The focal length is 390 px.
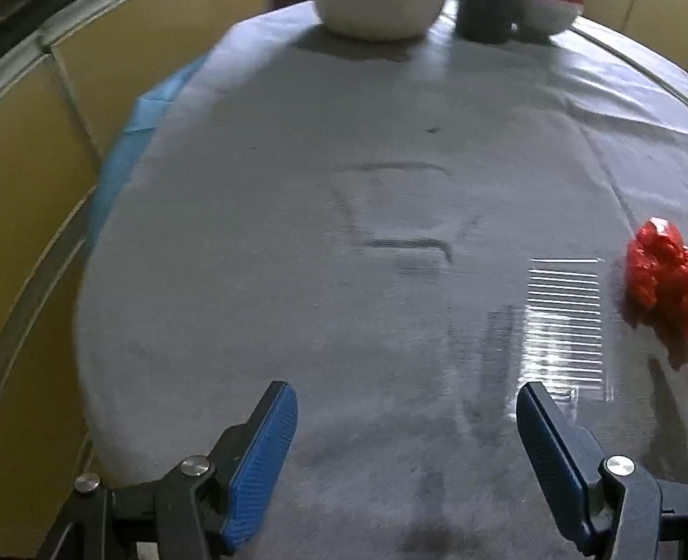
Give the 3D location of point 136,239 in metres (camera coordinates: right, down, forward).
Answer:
(-0.145, -0.028, 0.245)

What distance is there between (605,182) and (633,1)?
137.6 cm

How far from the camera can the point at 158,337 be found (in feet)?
0.681

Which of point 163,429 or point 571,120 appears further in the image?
point 571,120

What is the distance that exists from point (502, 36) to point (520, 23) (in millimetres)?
60

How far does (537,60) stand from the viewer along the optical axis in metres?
0.375

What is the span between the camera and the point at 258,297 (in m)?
0.219

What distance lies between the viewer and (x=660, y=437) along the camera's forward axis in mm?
157

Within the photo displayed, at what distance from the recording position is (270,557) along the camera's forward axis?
0.478 feet

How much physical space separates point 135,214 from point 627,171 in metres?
0.403

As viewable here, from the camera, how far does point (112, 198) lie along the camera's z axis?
269 mm

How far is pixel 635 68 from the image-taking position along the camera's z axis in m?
0.398

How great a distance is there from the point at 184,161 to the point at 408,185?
0.175m

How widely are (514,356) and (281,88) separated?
0.301 m

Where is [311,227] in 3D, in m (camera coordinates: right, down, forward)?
(-0.021, -0.033, 0.244)

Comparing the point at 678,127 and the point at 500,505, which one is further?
the point at 678,127

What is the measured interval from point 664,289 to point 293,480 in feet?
0.769

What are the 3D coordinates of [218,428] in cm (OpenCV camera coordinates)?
(-6.5, 7.3, 18.1)

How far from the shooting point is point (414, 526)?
0.498ft

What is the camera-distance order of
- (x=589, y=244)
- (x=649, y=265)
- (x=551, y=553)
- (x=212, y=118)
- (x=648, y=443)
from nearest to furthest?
(x=551, y=553), (x=648, y=443), (x=649, y=265), (x=589, y=244), (x=212, y=118)

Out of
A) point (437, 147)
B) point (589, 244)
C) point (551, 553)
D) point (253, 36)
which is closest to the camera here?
point (551, 553)

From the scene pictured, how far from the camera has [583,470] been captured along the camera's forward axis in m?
0.066

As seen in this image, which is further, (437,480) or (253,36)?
(253,36)
